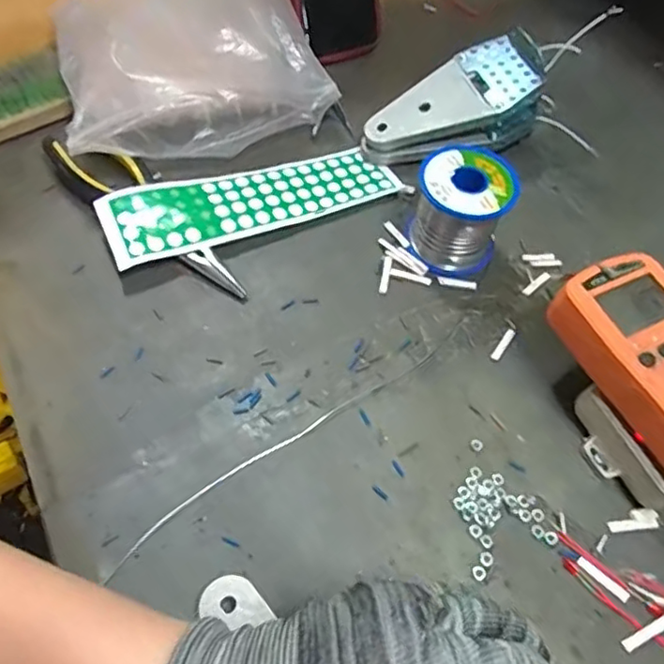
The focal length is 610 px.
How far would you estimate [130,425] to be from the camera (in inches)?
14.37

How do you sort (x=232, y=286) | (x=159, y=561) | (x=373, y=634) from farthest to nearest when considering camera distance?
(x=232, y=286)
(x=159, y=561)
(x=373, y=634)

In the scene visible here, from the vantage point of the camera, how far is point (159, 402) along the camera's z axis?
1.233 ft

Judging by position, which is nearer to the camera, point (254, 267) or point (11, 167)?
point (254, 267)

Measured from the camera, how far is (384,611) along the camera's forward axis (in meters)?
0.203

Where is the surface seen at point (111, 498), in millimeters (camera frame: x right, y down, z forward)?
(-122, 92, 339)

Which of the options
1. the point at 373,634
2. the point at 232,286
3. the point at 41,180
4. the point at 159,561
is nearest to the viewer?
the point at 373,634

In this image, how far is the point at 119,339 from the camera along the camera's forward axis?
0.398 meters

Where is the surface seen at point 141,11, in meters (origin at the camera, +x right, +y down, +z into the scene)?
(-0.145, -0.243, 0.465)

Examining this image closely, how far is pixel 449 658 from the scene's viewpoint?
19.1cm

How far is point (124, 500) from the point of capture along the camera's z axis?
1.110 feet

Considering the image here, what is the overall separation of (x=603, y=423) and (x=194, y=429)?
9.40 inches

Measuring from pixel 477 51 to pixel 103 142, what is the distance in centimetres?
29.9

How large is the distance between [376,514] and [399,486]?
0.021m

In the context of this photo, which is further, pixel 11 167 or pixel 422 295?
pixel 11 167

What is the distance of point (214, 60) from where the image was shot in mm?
466

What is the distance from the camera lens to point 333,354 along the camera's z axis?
0.398m

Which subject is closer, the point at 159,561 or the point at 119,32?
the point at 159,561

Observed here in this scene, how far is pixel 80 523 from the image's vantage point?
32.9cm

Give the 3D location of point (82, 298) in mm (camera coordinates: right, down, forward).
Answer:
(-169, -22, 413)

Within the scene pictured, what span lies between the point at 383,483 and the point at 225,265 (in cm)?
18.6

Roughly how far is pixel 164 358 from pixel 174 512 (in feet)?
0.338

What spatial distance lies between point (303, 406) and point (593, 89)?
42.9 cm
